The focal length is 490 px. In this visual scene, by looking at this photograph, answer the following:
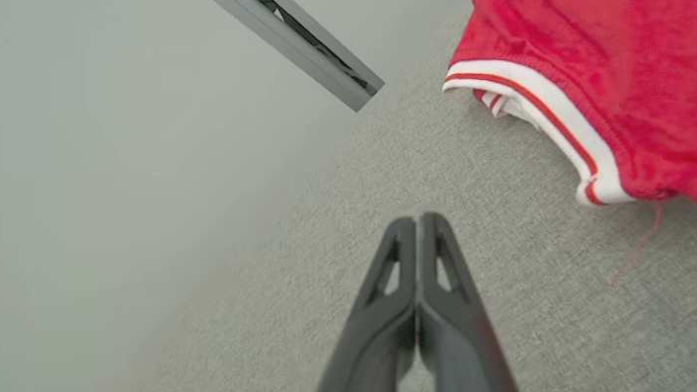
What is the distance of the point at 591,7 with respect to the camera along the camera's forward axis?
0.514ft

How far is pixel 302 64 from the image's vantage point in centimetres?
59.0

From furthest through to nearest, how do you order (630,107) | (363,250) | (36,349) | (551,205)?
(36,349) → (363,250) → (551,205) → (630,107)

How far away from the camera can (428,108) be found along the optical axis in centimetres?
30.9

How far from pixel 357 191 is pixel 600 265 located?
178 millimetres

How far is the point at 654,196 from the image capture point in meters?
0.130

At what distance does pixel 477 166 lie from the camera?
243 millimetres

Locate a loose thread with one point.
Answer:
(641, 243)

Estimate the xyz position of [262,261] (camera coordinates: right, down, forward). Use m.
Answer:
(-0.064, 0.048, 0.381)

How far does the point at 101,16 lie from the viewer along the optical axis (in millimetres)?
548

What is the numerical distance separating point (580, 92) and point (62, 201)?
0.691 m

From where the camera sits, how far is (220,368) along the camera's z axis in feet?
1.130

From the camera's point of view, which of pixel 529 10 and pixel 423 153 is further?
pixel 423 153

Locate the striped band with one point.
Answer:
(542, 113)

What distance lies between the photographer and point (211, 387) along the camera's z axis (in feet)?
1.118

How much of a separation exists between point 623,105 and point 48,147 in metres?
0.671

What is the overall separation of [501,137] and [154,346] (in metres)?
0.370

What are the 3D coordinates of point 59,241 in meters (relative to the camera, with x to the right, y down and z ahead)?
(-0.390, 0.059, 0.715)

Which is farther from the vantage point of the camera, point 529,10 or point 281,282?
point 281,282
